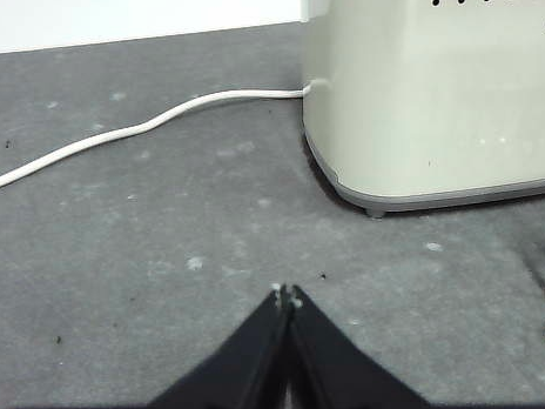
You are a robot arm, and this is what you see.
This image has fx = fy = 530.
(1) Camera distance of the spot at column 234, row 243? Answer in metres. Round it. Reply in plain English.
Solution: Along the camera's viewing axis, the spot at column 234, row 243 is 0.34 m out.
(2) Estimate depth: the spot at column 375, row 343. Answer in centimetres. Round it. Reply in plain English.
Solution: The z-distance from the camera to the spot at column 375, row 343 is 27 cm.
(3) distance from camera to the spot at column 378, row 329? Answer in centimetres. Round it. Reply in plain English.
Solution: The camera is separated from the spot at column 378, row 329 by 27 cm.
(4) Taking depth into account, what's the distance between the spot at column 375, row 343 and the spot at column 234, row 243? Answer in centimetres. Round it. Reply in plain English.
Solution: In the real scene, the spot at column 375, row 343 and the spot at column 234, row 243 are separated by 11 cm, point to point.
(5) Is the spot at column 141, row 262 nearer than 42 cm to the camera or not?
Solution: Yes.
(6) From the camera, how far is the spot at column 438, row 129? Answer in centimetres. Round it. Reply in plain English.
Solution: The spot at column 438, row 129 appears at a camera distance of 31 cm.
